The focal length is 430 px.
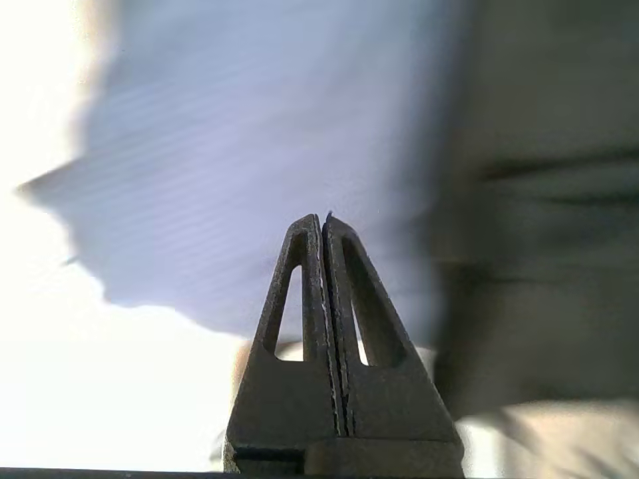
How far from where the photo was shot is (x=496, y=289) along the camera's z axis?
34.0 cm

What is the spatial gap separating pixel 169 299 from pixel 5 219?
12.4 centimetres

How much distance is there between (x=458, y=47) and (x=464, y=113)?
1.81 inches

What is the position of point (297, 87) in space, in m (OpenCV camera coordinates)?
(-0.016, -0.104, 0.300)

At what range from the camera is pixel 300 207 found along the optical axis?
0.312 metres

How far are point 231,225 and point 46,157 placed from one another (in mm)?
131

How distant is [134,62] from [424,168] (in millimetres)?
214

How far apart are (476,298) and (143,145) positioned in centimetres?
26.7

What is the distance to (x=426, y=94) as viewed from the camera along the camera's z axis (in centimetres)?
32.1

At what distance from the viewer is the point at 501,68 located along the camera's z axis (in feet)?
1.061

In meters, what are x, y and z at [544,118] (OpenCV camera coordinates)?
(0.165, -0.090, 0.336)

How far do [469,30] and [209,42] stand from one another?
0.181 meters

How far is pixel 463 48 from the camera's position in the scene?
0.318 meters

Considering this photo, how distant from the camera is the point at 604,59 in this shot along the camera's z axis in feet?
1.126

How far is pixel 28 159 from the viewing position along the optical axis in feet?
0.897

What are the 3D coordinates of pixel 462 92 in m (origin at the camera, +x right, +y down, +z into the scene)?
(0.101, -0.105, 0.321)

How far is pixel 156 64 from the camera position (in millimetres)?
277

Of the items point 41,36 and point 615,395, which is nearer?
point 41,36

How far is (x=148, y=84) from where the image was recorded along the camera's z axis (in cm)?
27.7

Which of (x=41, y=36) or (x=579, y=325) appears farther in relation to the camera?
(x=579, y=325)
